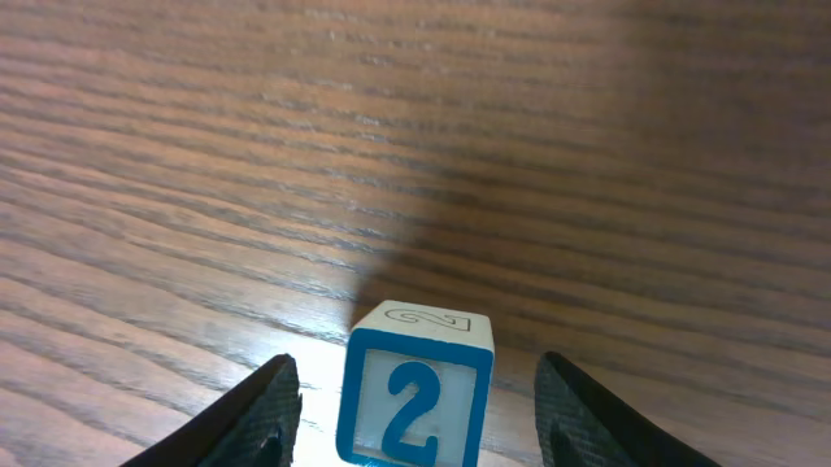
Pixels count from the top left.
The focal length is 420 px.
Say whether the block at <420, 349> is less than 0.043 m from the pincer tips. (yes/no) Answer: yes
